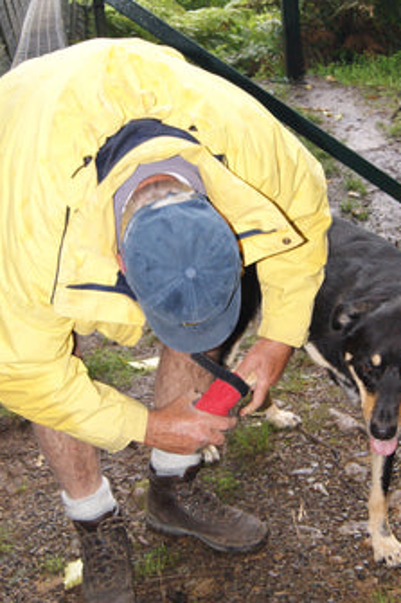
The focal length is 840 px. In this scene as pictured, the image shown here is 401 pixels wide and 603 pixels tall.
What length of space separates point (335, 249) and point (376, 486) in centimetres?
130

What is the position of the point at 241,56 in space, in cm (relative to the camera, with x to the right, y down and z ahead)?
(48, -281, 960)

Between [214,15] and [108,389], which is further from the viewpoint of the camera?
[214,15]

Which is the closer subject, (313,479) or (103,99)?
(103,99)

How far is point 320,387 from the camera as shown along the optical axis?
429cm

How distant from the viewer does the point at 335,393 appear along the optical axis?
165 inches

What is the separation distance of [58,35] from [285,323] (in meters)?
7.13

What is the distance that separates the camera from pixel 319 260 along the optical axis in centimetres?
282

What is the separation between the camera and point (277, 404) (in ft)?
13.7

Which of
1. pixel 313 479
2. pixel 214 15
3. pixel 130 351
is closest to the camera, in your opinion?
pixel 313 479

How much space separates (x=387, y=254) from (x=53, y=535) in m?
1.86

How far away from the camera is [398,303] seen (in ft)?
10.5

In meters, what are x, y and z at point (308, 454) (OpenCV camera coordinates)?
(0.48, 0.68, 3.72)

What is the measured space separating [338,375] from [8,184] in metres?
1.75

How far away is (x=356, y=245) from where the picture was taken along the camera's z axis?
3907 mm

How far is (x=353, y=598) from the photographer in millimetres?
2879

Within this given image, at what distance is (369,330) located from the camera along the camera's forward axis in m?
3.14

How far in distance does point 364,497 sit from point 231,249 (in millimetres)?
1713

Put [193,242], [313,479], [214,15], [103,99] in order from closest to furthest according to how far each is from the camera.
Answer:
[193,242] → [103,99] → [313,479] → [214,15]

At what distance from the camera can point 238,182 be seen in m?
2.27

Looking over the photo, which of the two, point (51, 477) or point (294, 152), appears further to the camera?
point (51, 477)

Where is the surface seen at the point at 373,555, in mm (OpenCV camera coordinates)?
(629, 923, 3058)

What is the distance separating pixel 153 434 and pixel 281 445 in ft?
4.31
